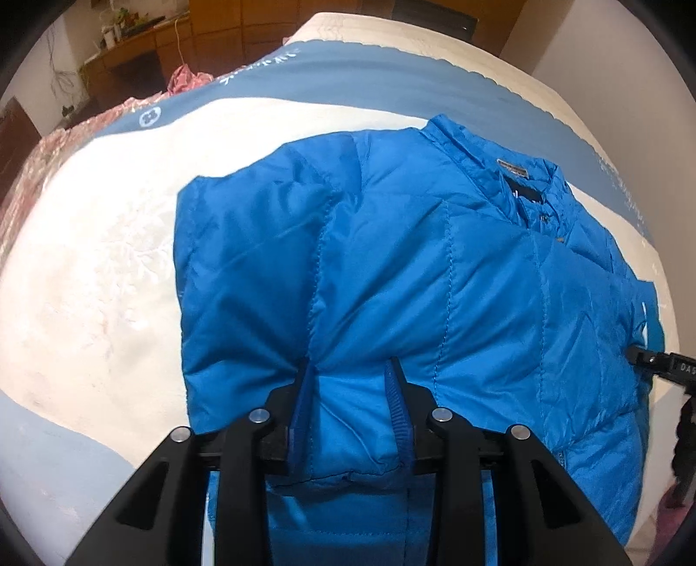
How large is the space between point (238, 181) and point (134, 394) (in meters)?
0.144

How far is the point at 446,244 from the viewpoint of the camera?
129 millimetres

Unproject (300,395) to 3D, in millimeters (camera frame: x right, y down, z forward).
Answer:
(-16, 35, 86)

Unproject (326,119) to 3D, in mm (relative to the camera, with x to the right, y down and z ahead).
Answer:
(-18, -158, 206)

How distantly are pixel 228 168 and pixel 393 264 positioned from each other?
15.3cm

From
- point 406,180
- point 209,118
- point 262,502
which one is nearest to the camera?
point 262,502

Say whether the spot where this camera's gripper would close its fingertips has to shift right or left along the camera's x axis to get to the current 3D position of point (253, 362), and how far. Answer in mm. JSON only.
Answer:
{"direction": "left", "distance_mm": 39}

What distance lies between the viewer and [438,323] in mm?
120

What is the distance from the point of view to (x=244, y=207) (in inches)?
4.66

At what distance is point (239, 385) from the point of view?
10.0 centimetres

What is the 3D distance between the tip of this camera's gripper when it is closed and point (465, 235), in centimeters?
9.2

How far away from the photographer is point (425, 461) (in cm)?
6.1

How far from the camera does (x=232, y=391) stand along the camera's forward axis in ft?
0.321

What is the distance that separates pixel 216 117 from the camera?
0.650ft

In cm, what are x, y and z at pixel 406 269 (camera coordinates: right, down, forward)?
(2.9, -1.1, 12.5)

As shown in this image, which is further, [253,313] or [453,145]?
[453,145]

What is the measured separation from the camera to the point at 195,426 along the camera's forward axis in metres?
0.091

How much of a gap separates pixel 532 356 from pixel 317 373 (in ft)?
0.388

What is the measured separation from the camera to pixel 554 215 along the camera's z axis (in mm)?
191

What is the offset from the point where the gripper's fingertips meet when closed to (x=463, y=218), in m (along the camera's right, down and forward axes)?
(0.067, -0.077, 0.006)

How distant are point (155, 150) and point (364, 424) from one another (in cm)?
28.7

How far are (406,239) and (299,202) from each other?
0.184 ft

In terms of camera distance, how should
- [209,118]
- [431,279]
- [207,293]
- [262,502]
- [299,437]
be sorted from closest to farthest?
[262,502], [299,437], [207,293], [431,279], [209,118]

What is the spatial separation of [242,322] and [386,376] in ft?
0.218

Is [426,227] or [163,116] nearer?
[426,227]

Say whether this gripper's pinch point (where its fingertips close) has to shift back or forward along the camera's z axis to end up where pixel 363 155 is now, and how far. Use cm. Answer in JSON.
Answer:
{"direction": "forward", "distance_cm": 3.3}

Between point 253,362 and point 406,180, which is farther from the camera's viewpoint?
point 406,180
